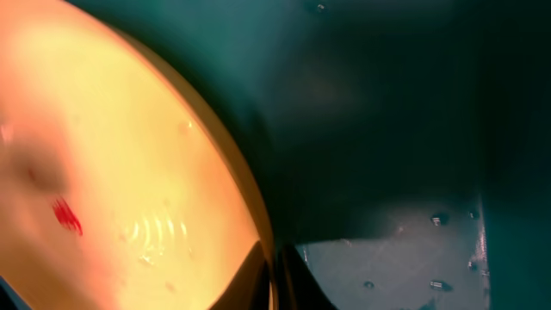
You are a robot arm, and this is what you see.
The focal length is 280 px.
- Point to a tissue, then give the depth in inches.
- Not in this picture
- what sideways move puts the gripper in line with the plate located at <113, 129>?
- Left by 2.6 in
